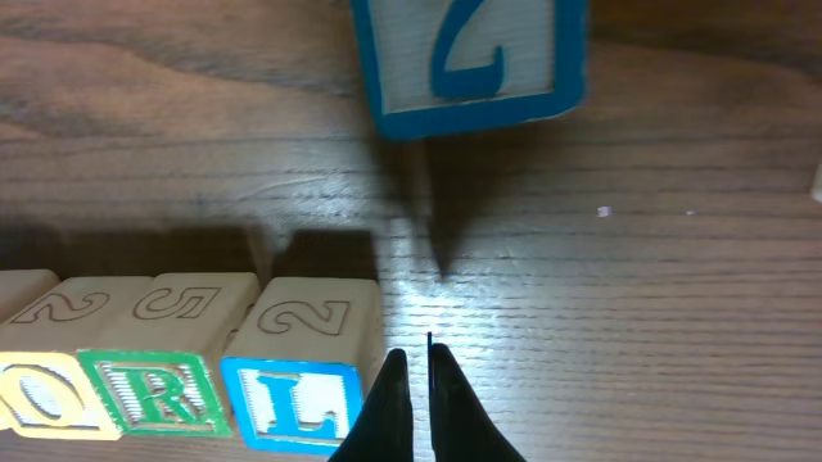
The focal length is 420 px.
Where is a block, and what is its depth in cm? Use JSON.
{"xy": [152, 361], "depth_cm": 9.0}
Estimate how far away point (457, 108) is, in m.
0.058
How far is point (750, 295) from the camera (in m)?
0.101
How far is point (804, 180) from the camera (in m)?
0.088
